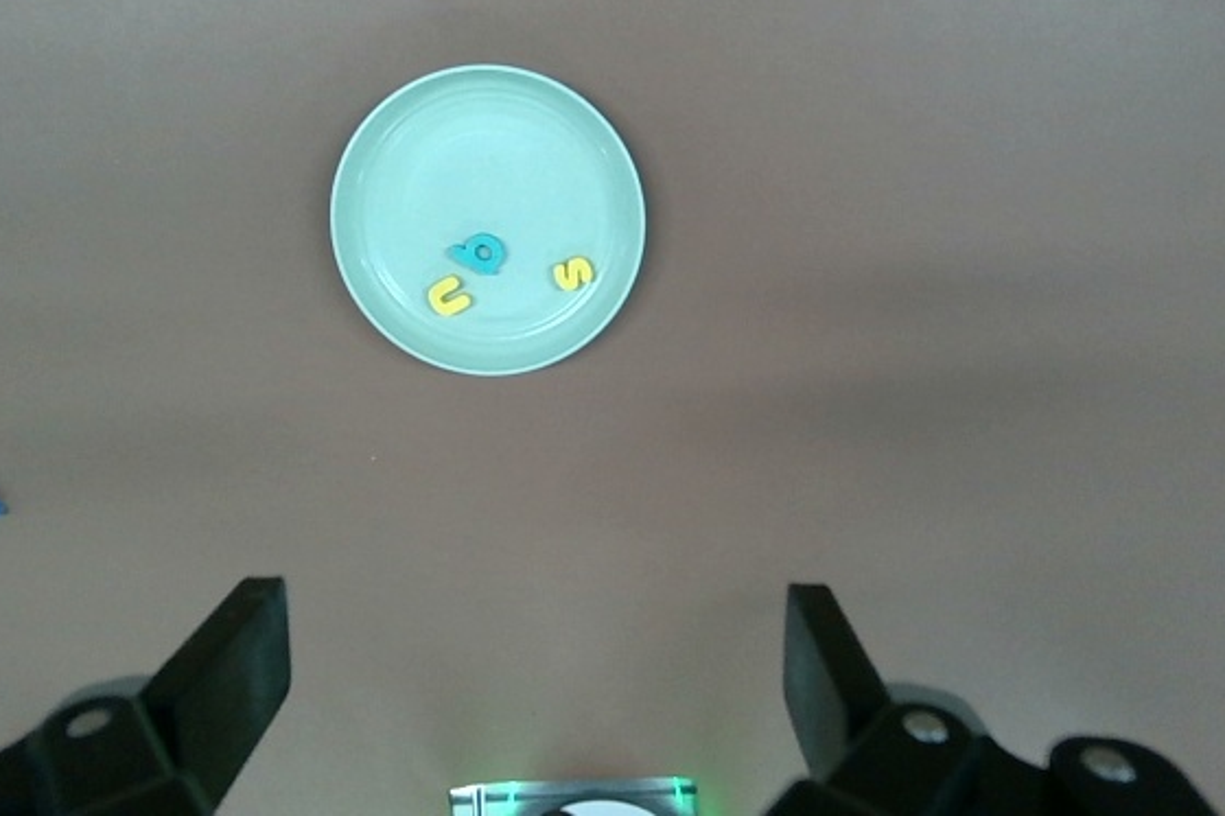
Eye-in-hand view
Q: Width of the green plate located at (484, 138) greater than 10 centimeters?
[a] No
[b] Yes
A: b
